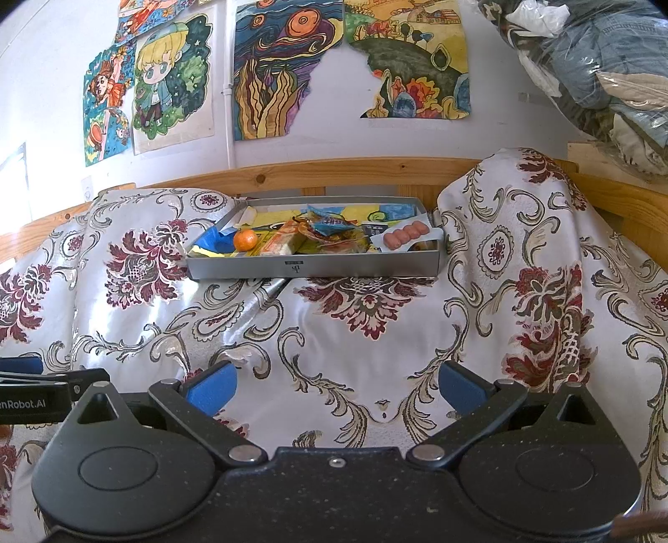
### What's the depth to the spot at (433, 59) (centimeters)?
51.0 centimeters from the camera.

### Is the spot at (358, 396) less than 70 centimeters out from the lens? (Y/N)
Y

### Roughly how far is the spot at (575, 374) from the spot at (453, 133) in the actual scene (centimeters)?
About 57.4 centimeters apart.

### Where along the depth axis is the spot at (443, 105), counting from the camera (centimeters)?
Close to 55.5 centimeters.

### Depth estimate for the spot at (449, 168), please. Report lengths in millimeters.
It's roughly 543 millimeters from the lens.

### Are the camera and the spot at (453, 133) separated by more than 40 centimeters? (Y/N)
Y

